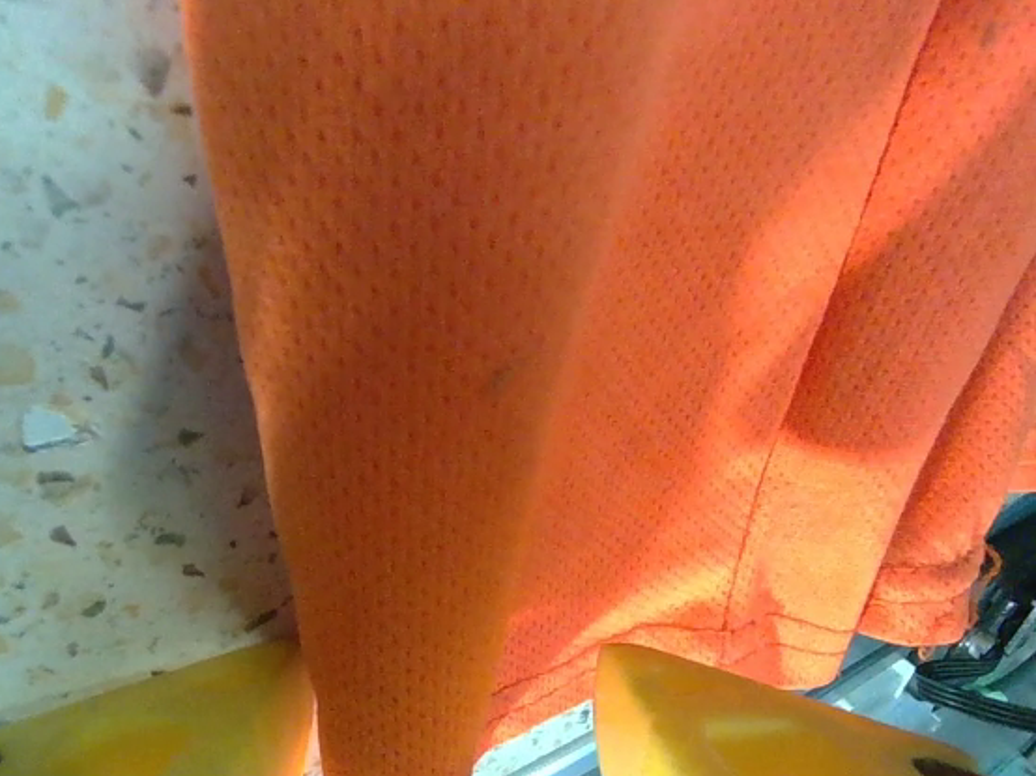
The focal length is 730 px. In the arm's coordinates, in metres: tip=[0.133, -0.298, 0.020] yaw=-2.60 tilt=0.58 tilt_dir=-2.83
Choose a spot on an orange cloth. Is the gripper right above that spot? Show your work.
Orange cloth: at (636, 273)
Where the gripper would land: (449, 681)
Error right in the image: about 0.027 m
Error up in the image: about 0.048 m
Image right, in the arm's axes = (cos(yaw), sin(yaw)) = (cos(-2.60), sin(-2.60)) = (-0.857, -0.516)
Image up, in the arm's axes = (-sin(yaw), cos(yaw)) = (0.516, -0.857)
Move = error right * image right + error up * image up = 0.027 * (-0.857, -0.516) + 0.048 * (0.516, -0.857) = (0.002, -0.055) m
New position = tip + move = (0.133, -0.298) + (0.002, -0.055) = (0.135, -0.353) m
Distance to move = sqrt(0.002^2 + (-0.055)^2) = 0.055 m
Lined up (within 0.02 m)? 0.055 >= 0.02, so no
